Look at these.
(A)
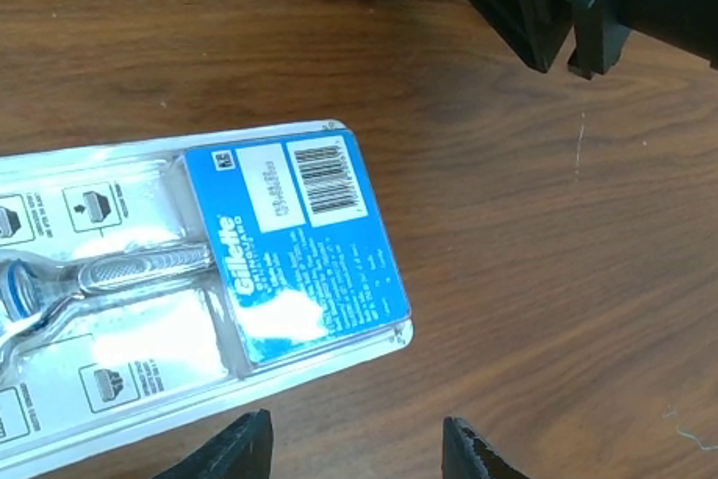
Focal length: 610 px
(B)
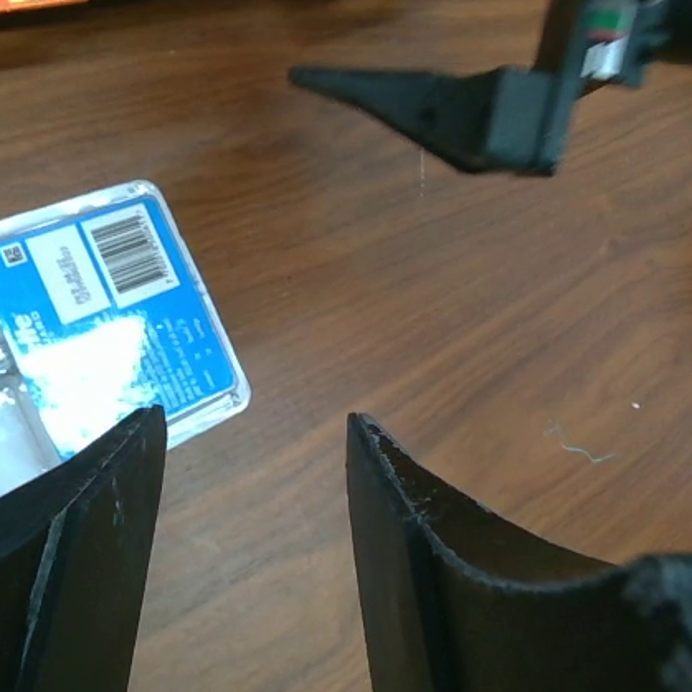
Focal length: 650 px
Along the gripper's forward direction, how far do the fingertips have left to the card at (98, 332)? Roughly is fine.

3 in.

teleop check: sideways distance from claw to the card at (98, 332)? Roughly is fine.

Left by 2 in.

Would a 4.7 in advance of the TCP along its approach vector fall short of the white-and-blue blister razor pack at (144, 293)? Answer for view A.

No.

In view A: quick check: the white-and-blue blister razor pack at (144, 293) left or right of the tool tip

Left.

